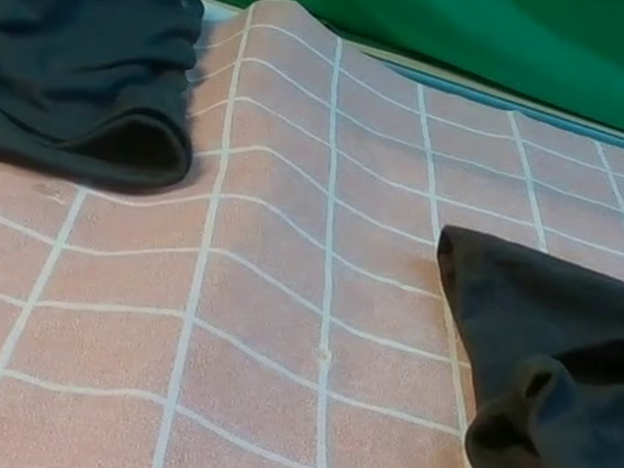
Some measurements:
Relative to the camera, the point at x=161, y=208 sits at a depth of 45 centimeters.
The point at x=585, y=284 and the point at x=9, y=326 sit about 23 centimeters from each other.
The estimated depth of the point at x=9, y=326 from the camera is 37 centimeters.
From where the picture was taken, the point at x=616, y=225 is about 57 centimeters away.
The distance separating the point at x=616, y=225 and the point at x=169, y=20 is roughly 22 centimeters.
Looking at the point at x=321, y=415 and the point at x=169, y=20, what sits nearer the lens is the point at x=321, y=415.
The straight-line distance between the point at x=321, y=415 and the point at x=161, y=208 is 11 centimeters.
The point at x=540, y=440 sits 35 centimeters from the camera.
